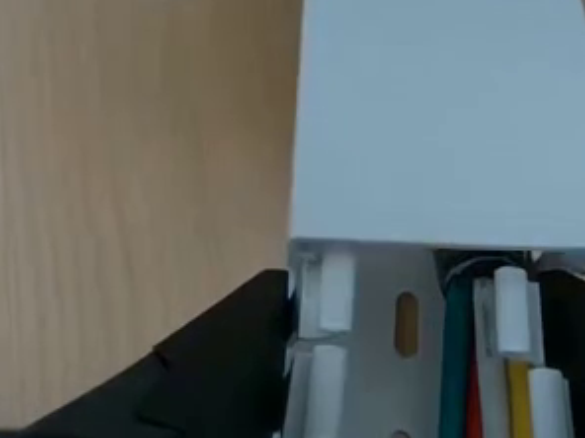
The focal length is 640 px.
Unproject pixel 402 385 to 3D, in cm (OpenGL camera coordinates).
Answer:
(1.9, -2.9, -11.1)

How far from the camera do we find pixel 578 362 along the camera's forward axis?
88 millimetres

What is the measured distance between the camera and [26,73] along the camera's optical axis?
14.9 centimetres

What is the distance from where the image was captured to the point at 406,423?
108 millimetres

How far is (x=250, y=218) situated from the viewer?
0.14m

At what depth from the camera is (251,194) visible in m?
0.14

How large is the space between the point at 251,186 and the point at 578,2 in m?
0.07

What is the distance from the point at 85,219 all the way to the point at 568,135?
3.71 inches

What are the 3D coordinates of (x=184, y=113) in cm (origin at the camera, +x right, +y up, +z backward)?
(-2.4, 2.4, -14.5)

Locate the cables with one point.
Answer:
(489, 415)

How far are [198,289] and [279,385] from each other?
38 millimetres

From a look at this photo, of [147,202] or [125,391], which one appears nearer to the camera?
[125,391]

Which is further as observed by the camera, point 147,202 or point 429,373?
point 147,202

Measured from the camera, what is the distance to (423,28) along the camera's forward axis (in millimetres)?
105

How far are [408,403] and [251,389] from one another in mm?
38

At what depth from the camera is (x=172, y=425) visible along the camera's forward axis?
6.1 cm

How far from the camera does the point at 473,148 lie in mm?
93

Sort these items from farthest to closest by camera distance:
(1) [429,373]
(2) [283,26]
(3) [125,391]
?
(2) [283,26]
(1) [429,373]
(3) [125,391]
